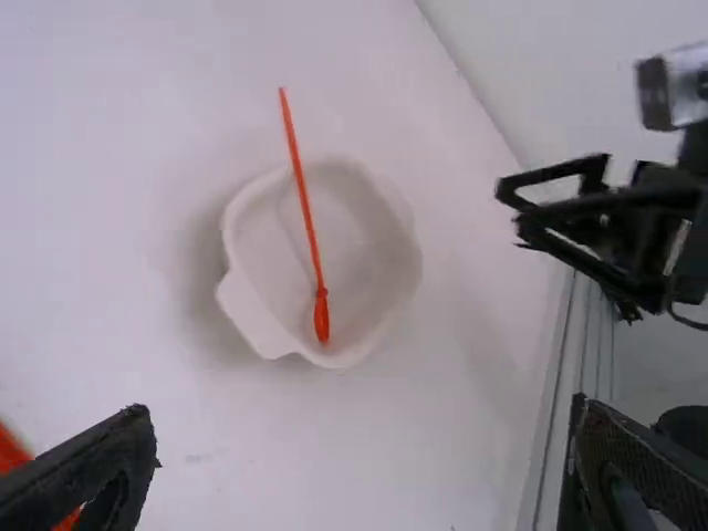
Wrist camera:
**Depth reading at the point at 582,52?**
0.754m from the camera.

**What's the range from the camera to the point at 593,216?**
Its depth is about 0.214m.

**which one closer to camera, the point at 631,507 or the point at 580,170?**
The point at 631,507 is closest.

